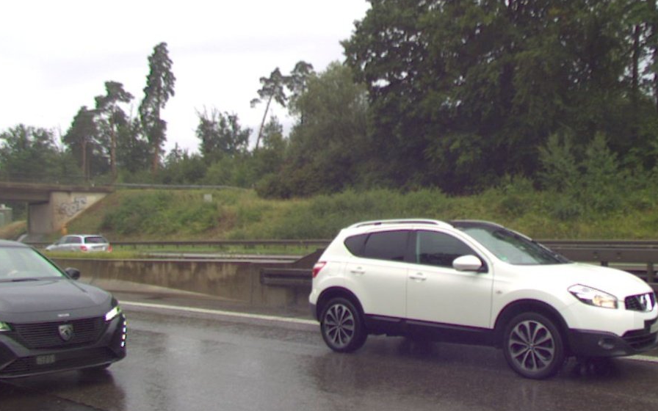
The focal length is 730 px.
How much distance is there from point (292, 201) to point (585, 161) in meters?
33.0

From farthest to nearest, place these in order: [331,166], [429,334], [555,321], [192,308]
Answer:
[331,166]
[192,308]
[429,334]
[555,321]

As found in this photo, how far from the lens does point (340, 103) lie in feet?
216

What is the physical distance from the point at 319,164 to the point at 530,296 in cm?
5603

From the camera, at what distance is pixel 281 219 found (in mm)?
54658

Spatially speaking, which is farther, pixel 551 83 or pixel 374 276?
pixel 551 83

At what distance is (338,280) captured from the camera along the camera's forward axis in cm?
896

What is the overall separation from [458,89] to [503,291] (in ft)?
141

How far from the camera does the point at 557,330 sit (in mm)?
7428

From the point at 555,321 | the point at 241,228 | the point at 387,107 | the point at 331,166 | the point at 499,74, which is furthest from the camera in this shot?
the point at 331,166

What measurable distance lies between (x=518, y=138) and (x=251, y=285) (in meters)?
35.8

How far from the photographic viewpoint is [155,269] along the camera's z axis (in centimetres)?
1741

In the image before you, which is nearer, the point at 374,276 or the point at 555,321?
the point at 555,321

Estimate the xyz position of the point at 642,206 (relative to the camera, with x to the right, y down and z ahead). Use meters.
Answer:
(15.76, 0.04, 36.28)

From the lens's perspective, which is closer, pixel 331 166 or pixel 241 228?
pixel 241 228

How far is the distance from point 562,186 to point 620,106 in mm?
11809

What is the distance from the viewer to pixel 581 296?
25.5ft

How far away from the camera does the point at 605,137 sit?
4641cm

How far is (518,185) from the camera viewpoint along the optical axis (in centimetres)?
4984

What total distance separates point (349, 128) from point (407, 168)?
6338 millimetres

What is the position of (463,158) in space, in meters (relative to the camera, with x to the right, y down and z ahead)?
(9.09, -3.09, 49.22)

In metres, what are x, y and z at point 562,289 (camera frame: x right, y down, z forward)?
(2.43, 0.85, 7.53)

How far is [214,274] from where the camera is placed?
51.7 ft
